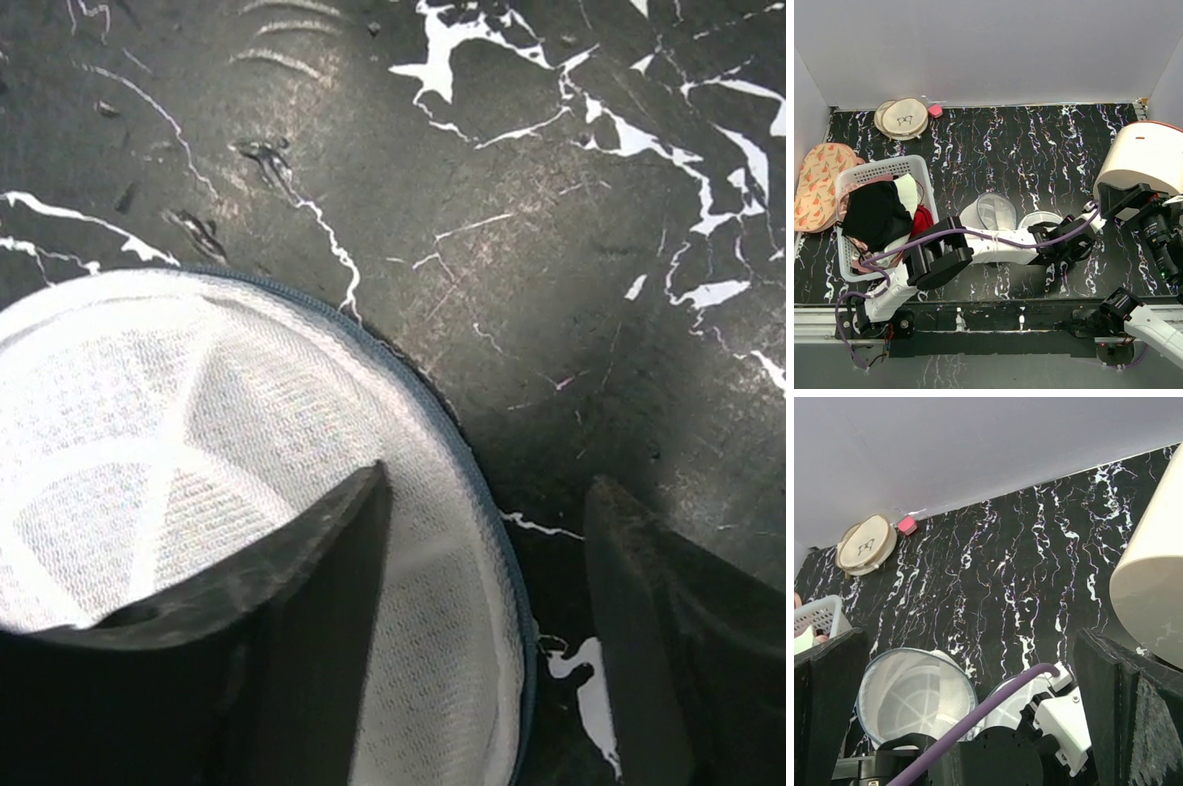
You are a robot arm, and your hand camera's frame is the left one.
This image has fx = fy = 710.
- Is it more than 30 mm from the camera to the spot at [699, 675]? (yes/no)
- yes
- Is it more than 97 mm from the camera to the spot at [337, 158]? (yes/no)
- yes
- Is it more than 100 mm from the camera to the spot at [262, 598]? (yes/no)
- no
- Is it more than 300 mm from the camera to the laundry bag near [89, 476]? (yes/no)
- no
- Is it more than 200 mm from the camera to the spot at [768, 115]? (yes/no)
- no
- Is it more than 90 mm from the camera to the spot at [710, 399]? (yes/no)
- yes
